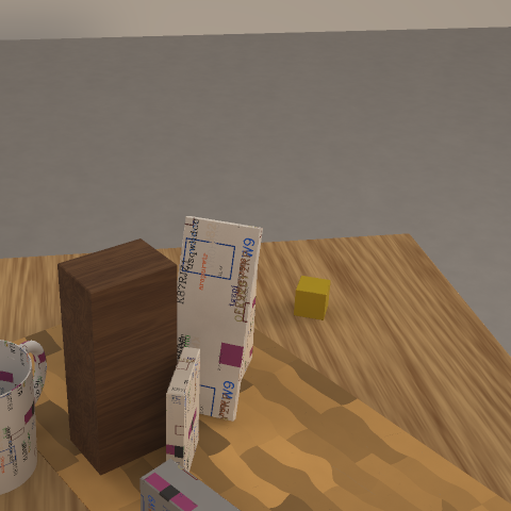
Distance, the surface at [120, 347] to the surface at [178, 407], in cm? 6.0 centimetres
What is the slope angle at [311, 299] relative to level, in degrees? 90 degrees
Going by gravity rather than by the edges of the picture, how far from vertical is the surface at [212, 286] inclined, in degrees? 21 degrees
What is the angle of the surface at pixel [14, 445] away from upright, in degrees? 2 degrees
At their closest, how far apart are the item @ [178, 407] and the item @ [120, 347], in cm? 0.4 centimetres
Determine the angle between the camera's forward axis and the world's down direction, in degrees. 61 degrees
